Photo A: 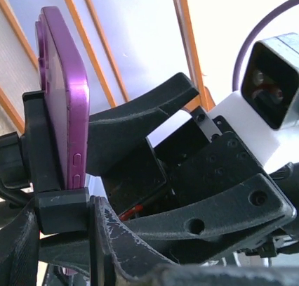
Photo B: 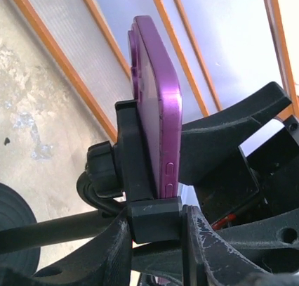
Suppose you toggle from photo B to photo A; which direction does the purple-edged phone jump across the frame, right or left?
left
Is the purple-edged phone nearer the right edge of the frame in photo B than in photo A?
yes
